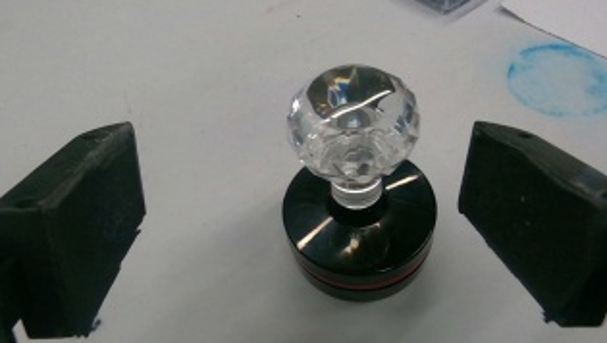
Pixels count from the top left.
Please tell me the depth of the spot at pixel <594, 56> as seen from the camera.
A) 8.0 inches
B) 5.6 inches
A) 8.0 inches
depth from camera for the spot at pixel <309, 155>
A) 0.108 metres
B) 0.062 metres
A) 0.108 metres
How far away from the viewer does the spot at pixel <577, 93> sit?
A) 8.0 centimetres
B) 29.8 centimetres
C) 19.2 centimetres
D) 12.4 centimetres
C) 19.2 centimetres
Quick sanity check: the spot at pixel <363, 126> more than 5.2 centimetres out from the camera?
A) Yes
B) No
A) Yes
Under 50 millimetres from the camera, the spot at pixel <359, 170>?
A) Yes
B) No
B) No
